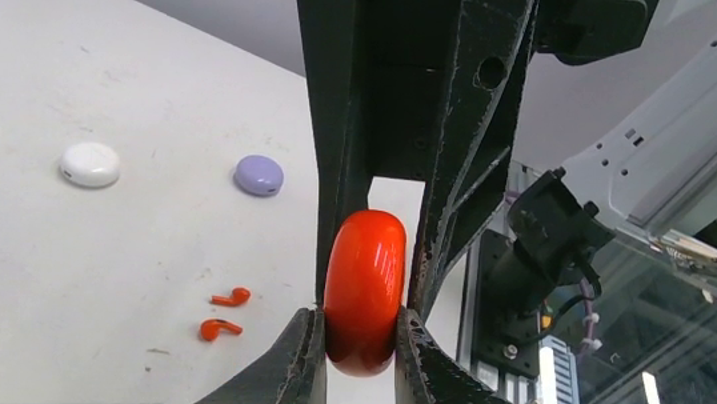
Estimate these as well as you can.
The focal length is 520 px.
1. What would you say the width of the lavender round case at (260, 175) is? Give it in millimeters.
Approx. 49 millimeters
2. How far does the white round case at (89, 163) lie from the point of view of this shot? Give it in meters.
Approx. 0.460 meters
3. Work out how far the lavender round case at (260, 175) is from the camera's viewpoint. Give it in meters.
Approx. 0.531 meters
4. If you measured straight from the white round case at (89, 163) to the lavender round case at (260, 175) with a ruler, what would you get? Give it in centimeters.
Approx. 15.5 centimeters
